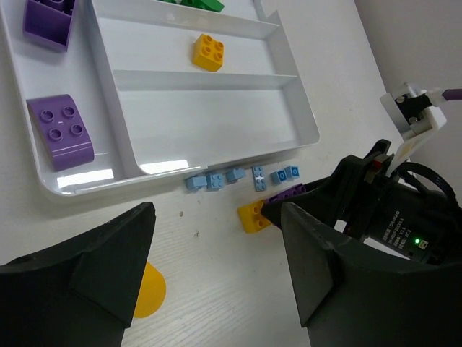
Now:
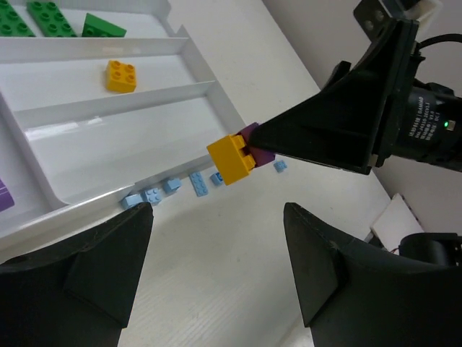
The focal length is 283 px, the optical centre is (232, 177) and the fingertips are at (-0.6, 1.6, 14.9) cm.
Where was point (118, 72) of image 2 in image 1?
[208, 48]
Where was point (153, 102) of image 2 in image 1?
[233, 85]
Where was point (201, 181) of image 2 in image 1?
[262, 176]
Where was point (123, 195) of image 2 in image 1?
[190, 174]
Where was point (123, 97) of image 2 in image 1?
[206, 75]
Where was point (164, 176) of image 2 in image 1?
[231, 164]
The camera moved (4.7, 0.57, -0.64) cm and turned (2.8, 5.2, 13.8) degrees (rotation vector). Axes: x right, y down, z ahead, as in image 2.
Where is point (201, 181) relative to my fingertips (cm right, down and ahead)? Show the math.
Same point in image 1: (262, 176)
Lens distortion: small
With the camera's turn undone = (262, 176) rotated by (-2.8, -5.2, -13.8) degrees = (237, 186)
Disparity in x = 237 - 201 = 36 px
Pixels from centre = 237 - 232 = 5 px
Depth = (focal length * move right - pixels from centre * move ahead) / disparity = (283 * 4.7 - 5 * (-0.64)) / 36 = (1330.1 - (-3.2)) / 36 = 1333.3 / 36 = 37.0 cm
Right of the camera = (x - centre x) * depth / focal length = (201 - 232) * 37.0 / 283 = -4.1 cm
Down from the camera = (y - centre y) * depth / focal length = (181 - 177) * 37.0 / 283 = 0.5 cm
From the fingertips = (right, down, depth) - fingertips = (-4.1, 0.5, 37.0) - (-0.6, 1.6, 14.9) = (-3.5, -1.1, 22.1) cm
Between the fingers? no
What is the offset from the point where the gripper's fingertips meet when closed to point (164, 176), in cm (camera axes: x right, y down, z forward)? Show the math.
Same point in image 1: (231, 164)
Lens distortion: small
With the camera's turn undone = (231, 164) rotated by (-2.8, -5.2, -13.8) degrees = (204, 181)
Disparity in x = 204 - 164 = 40 px
Pixels from centre = 204 - 232 = -28 px
Depth = (focal length * move right - pixels from centre * move ahead) / disparity = (283 * 4.7 - (-28) * (-0.64)) / 40 = (1330.1 - 17.92) / 40 = 1312.18 / 40 = 32.8 cm
Right of the camera = (x - centre x) * depth / focal length = (164 - 232) * 32.8 / 283 = -7.9 cm
Down from the camera = (y - centre y) * depth / focal length = (176 - 177) * 32.8 / 283 = -0.1 cm
From the fingertips = (right, down, depth) - fingertips = (-7.9, -0.1, 32.8) - (-0.6, 1.6, 14.9) = (-7.3, -1.7, 17.9) cm
Between the fingers? no
